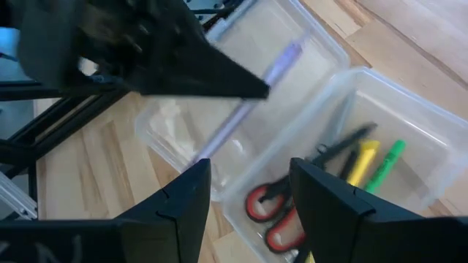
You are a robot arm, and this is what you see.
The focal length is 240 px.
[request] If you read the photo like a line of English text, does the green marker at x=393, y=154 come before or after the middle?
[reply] After
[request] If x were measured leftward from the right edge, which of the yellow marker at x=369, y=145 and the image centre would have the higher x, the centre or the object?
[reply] The centre
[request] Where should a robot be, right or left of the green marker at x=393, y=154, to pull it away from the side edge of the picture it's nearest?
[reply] Left
